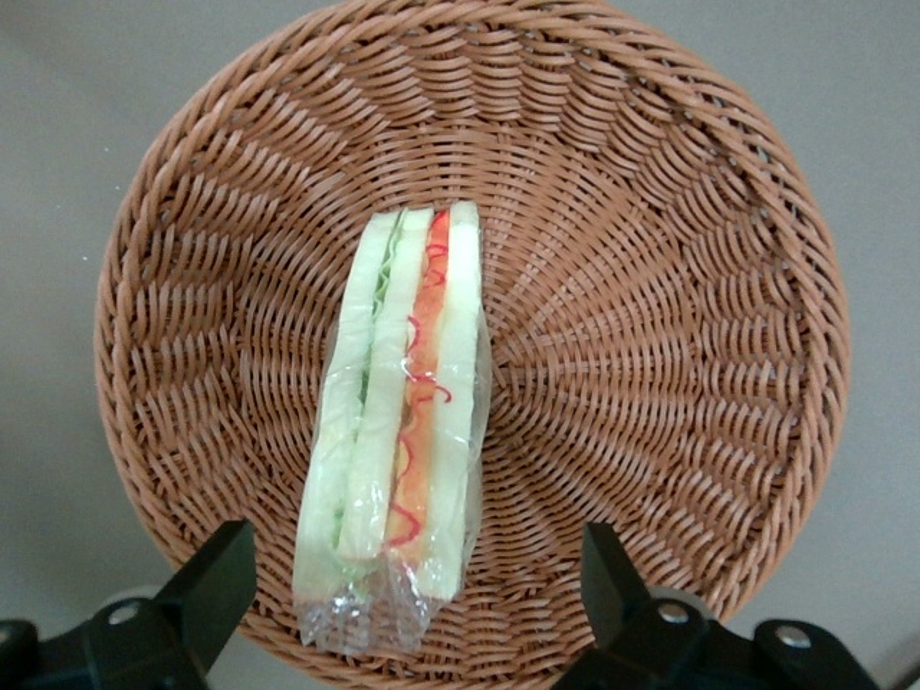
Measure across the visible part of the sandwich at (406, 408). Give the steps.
Real span: about 15.3 cm
Edges: (370, 653), (436, 211)
Span in the image = sqrt((436 - 370)^2 + (653 - 211)^2) = 447 px
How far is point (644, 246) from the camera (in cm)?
24.1
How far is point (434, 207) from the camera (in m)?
0.243
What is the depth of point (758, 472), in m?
0.228
